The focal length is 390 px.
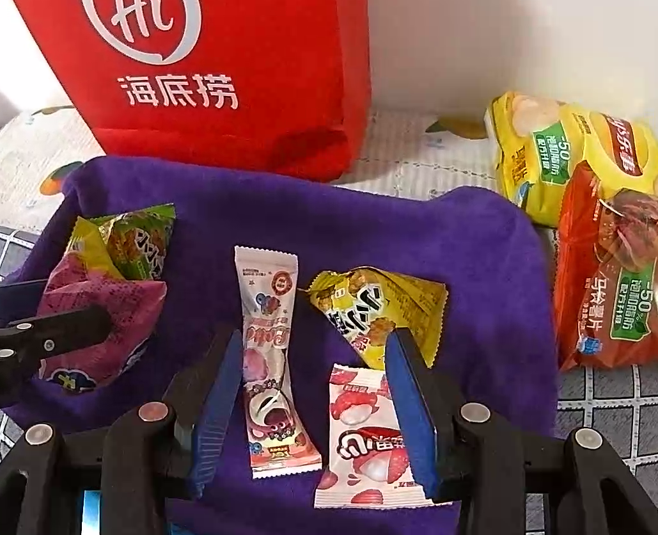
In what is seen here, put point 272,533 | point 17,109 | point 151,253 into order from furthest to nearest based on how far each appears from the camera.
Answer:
point 17,109 → point 151,253 → point 272,533

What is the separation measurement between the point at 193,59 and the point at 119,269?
0.130 metres

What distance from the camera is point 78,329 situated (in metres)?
0.148

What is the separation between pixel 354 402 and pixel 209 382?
11.8 cm

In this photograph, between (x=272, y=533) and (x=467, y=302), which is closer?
(x=272, y=533)

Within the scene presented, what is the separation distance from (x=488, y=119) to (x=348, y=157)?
4.93 inches

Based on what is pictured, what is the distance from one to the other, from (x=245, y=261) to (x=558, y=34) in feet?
0.968

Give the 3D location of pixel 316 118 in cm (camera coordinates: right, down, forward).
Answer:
(-0.7, -8.9, 22.4)

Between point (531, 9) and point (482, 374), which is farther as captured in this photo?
point (531, 9)

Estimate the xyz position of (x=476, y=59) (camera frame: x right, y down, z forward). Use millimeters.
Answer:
(124, -170, 277)

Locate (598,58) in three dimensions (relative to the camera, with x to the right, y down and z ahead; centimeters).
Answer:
(23.2, -17.0, 24.0)

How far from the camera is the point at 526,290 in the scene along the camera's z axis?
19.2cm

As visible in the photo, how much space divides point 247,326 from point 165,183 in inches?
5.14

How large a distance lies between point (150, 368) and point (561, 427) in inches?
9.71

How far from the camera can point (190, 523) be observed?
0.149m

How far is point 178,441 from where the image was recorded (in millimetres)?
71

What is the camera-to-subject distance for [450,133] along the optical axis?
0.309 m

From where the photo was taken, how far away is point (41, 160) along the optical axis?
339 millimetres

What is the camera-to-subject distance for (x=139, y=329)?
174 mm

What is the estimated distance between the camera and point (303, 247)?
0.817 feet

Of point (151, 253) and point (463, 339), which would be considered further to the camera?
point (151, 253)

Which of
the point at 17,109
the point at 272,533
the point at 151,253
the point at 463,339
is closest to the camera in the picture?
the point at 272,533

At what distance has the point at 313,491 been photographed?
18.0cm
